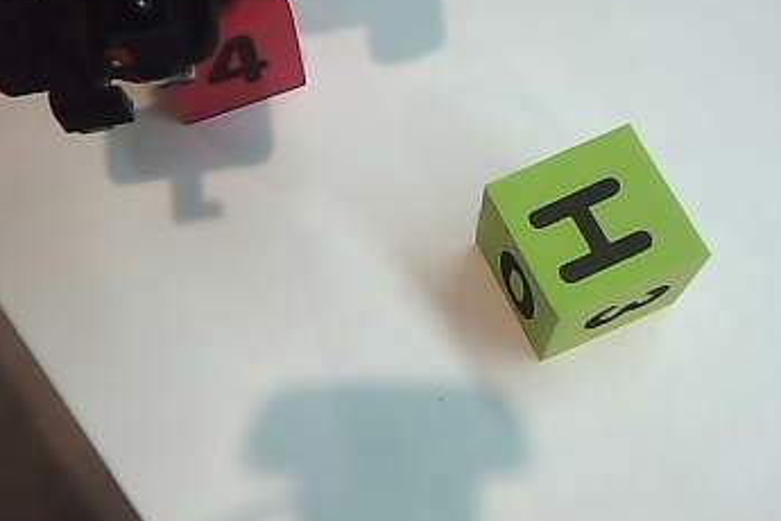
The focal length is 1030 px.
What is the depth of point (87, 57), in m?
0.240
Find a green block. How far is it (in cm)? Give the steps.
Location: (589, 245)
Opposite edges: (503, 287), (671, 193)
Size in pixels = sqrt((671 - 503)**2 + (287 - 193)**2) = 193 px
Physical size ~ 6.3 cm
Depth = focal length * physical size / size in pixels = 1030 * 6.3 / 193 = 33.6 cm
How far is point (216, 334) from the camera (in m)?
0.368
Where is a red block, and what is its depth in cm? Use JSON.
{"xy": [254, 64], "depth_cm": 37.4}
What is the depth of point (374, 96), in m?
0.396
